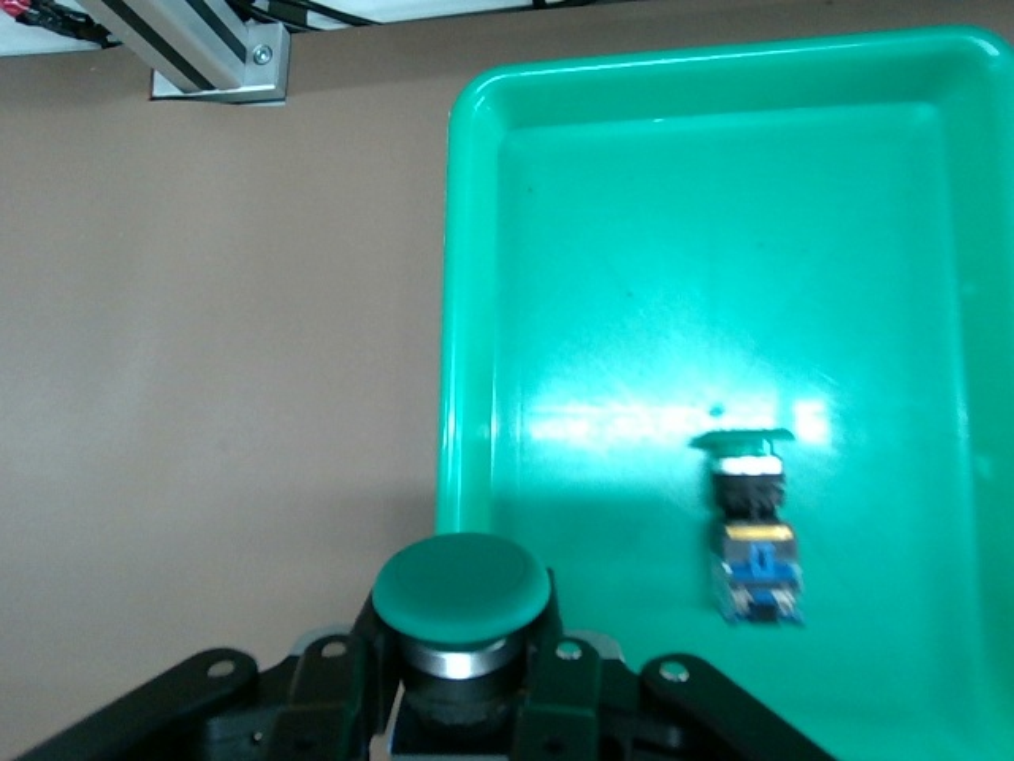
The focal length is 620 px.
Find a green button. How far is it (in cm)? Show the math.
Position in the image: (460, 590)
Edges: (374, 590), (548, 590)
Apparent size = 548 − 374 = 174 px
Physical size ≈ 3.7 cm
Distance = focal length × physical size ÷ apparent size = 620 × 3.7 ÷ 174 = 13.2 cm
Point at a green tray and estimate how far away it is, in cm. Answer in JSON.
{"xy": [751, 237], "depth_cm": 29.3}
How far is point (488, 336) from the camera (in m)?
0.303
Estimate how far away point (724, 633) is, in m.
0.272
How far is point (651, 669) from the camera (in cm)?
11.1
